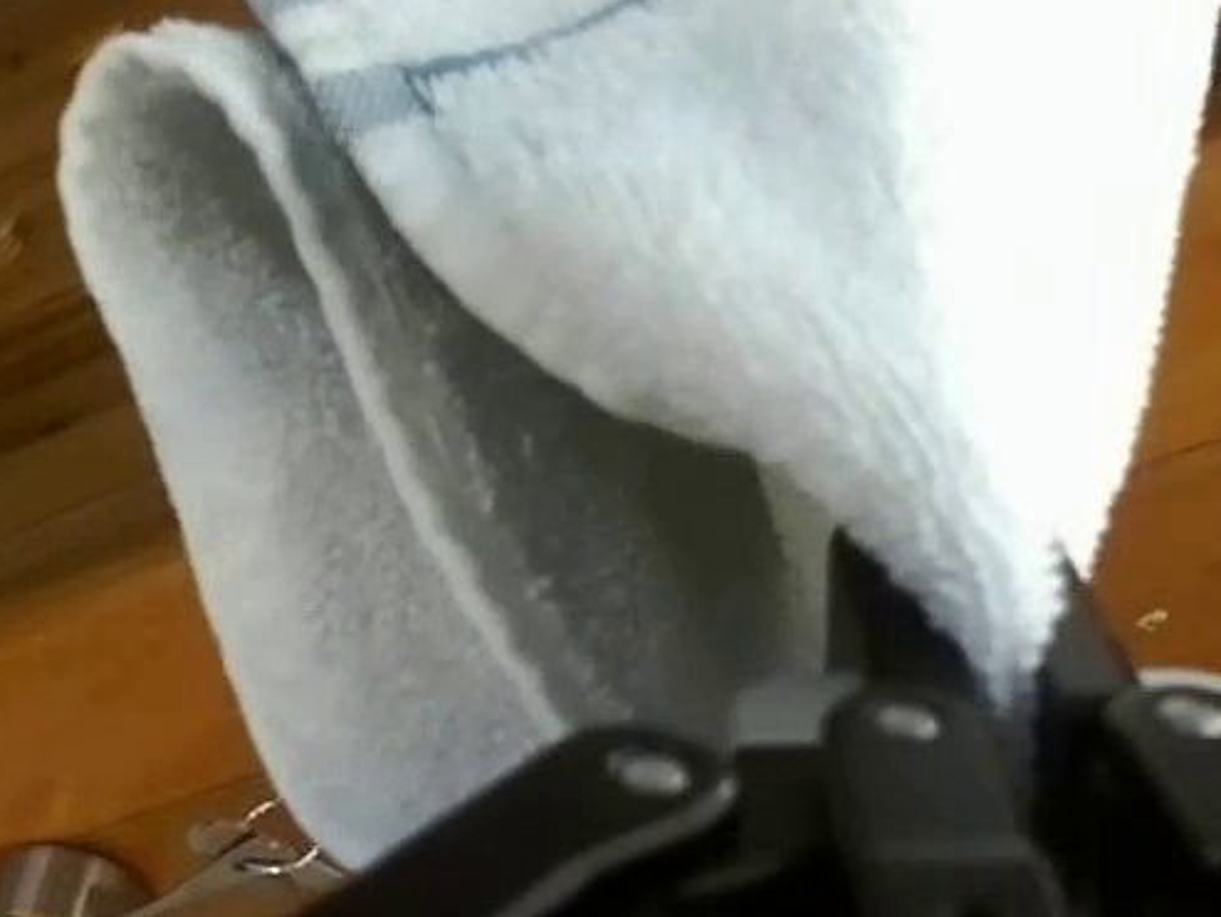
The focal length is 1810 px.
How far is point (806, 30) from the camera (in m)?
0.156
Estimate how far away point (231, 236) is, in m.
0.186
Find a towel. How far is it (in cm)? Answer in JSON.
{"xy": [624, 250], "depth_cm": 15.7}
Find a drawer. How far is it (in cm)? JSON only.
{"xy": [8, 498], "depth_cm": 74.1}
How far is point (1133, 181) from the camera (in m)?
0.155
